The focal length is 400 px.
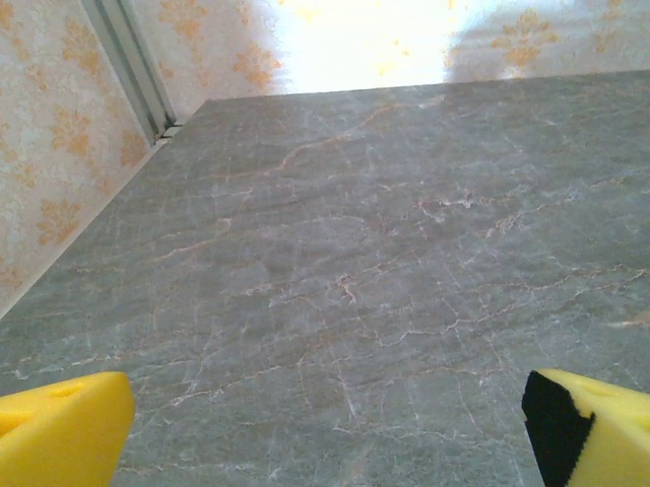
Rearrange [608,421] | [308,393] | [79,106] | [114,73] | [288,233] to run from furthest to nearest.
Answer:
[114,73]
[79,106]
[288,233]
[308,393]
[608,421]

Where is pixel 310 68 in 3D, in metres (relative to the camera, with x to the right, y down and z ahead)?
(-0.011, -0.201, 0.454)

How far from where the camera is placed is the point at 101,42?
0.439m

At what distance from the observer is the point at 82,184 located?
42.0 cm

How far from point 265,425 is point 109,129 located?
1.349 feet

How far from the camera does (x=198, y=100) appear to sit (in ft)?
1.665

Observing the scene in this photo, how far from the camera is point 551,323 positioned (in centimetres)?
19.9

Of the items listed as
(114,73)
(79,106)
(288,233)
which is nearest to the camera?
(288,233)

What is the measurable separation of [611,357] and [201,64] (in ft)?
1.588

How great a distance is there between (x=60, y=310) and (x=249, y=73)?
337 mm

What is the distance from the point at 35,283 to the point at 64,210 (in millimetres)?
141

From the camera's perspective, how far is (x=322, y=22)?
42.0 cm

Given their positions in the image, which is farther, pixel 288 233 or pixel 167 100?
pixel 167 100

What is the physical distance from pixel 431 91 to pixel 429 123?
73 mm

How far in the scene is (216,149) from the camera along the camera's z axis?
396mm

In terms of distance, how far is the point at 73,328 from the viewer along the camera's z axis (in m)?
0.245

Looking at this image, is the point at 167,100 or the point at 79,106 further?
the point at 167,100

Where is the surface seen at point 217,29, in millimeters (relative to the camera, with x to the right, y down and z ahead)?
(-115, -241, 445)

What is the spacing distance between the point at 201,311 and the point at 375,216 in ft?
0.434

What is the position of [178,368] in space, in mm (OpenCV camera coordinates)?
(-76, 66, 212)

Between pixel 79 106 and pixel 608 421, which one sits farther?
pixel 79 106

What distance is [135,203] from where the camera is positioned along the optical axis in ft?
1.127

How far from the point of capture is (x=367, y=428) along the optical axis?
174mm
